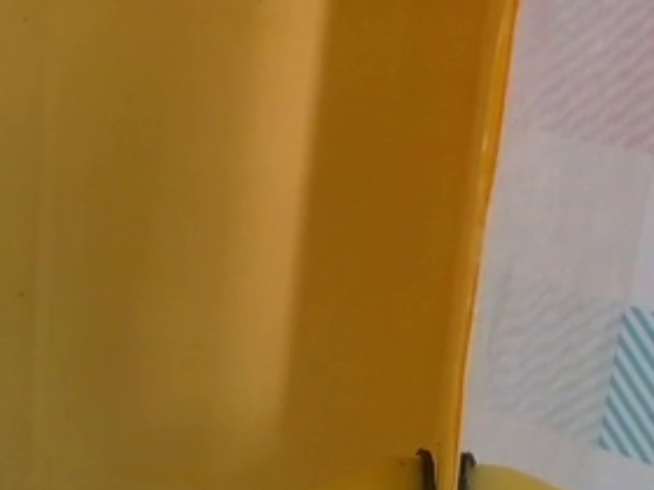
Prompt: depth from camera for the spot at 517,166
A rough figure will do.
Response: 34 cm

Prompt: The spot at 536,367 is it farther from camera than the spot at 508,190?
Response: Yep

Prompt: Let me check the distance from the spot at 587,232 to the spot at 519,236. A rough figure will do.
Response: 8 cm

